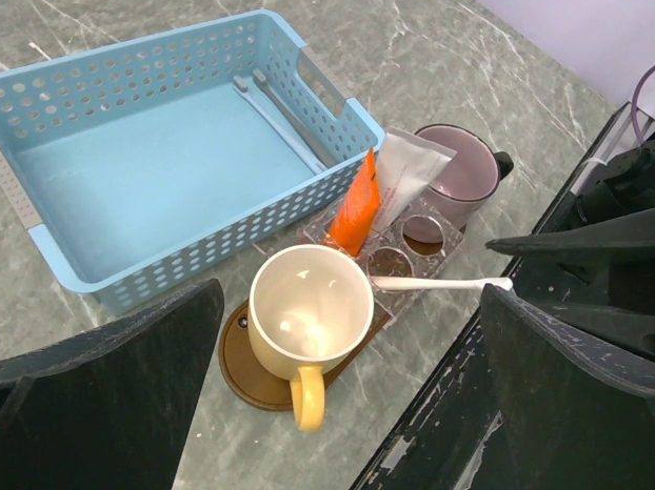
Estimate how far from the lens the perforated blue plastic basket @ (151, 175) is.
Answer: 44.3cm
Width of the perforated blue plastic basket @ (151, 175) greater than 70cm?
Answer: no
